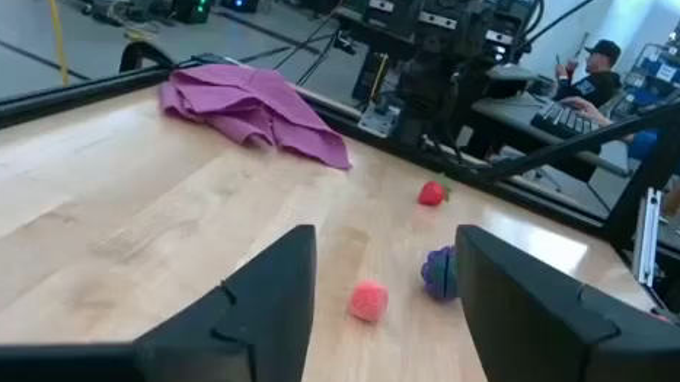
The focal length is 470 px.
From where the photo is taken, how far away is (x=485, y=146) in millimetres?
1047

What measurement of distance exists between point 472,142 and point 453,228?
523mm

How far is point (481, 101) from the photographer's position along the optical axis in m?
1.053

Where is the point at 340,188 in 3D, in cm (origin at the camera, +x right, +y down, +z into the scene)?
(0.0, -0.3, 56.9)

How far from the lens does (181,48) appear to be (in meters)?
3.309

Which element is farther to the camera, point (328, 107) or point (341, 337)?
point (328, 107)

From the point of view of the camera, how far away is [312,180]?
0.563 metres

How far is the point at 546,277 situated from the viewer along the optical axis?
7.7cm

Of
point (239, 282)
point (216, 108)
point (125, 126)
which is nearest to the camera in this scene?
point (239, 282)

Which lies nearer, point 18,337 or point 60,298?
point 18,337

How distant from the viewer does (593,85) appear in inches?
113.48

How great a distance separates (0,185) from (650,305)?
0.692m

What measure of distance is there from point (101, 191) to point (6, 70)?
242.2cm

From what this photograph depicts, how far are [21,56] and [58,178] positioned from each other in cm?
263.2

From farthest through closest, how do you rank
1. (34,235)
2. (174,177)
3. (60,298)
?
(174,177) → (34,235) → (60,298)

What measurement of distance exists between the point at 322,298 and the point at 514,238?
34.6 centimetres

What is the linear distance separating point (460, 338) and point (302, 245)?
336 mm

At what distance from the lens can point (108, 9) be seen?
11.337 feet

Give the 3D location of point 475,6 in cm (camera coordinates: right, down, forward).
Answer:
(15.4, -21.0, 52.4)

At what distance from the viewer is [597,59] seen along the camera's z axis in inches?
117.33

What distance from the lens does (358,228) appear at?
1.638ft

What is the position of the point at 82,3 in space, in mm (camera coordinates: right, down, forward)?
(-2076, -1507, 3722)

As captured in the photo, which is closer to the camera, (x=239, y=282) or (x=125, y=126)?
(x=239, y=282)
